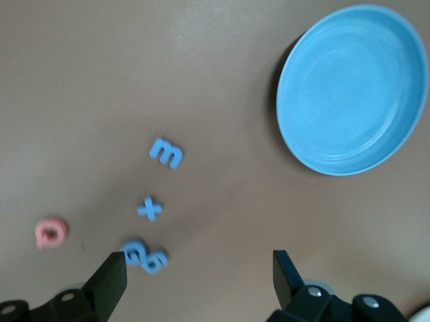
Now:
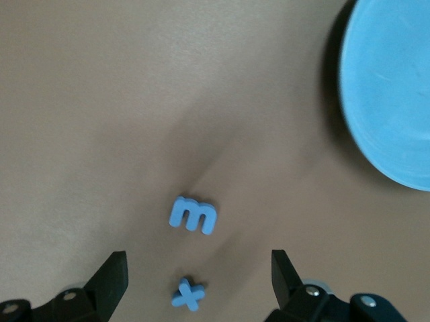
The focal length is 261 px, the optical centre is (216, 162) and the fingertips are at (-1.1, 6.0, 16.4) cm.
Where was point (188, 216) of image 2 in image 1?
[163, 152]
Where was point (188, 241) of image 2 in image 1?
[158, 170]
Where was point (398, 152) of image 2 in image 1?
[309, 144]
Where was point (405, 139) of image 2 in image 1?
[314, 137]
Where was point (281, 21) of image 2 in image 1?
[253, 39]
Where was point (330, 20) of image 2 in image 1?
[284, 48]
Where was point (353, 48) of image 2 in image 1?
[291, 69]
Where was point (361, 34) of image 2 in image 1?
[300, 62]
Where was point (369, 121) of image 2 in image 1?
[294, 120]
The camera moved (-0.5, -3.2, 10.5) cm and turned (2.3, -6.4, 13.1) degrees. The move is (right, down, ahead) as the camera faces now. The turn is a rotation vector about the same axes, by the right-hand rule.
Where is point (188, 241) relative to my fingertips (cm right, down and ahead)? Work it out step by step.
Match in image 1: (158, 170)
Lens distortion: small
With the camera's turn undone = (158, 170) rotated by (-2.3, 6.4, -13.1) degrees = (192, 190)
Parallax in y = 190 - 241 = -51 px
Pixels from centre = 190 - 162 = 28 px
Depth = (focal length · move down - pixels from centre · move ahead) / parallax = (261 · (-3.2) - 28 · 10.5) / (-51) = (-835.2 - 294) / (-51) = -1129.2 / (-51) = 22.1 cm
Right of the camera = (x - centre x) · depth / focal length = (188 - 216) · 22.1 / 261 = -2.4 cm
Down from the camera = (y - centre y) · depth / focal length = (241 - 162) · 22.1 / 261 = 6.7 cm
From the fingertips = (right, down, depth) - fingertips = (-2.4, 6.7, 22.1) - (-1.1, 6.0, 16.4) = (-1.3, 0.7, 5.7) cm
Is that point where the fingertips would close? no
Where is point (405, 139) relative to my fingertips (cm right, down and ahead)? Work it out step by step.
Match in image 1: (314, 137)
Lens distortion: small
With the camera's turn undone = (314, 137) rotated by (-2.3, 6.4, -13.1) degrees = (340, 121)
Parallax in x = 340 - 405 = -65 px
Pixels from centre = 340 - 216 = 124 px
Depth = (focal length · move right - pixels from centre · move ahead) / parallax = (261 · (-0.5) - 124 · 10.5) / (-65) = (-130.5 - 1302) / (-65) = -1432.5 / (-65) = 22.0 cm
Right of the camera ≈ 16.1 cm
Down from the camera ≈ -1.9 cm
From the fingertips = (right, down, depth) - fingertips = (16.1, -1.9, 22.0) - (-1.1, 6.0, 16.4) = (17.2, -7.9, 5.6) cm
Is that point where the fingertips would close? no
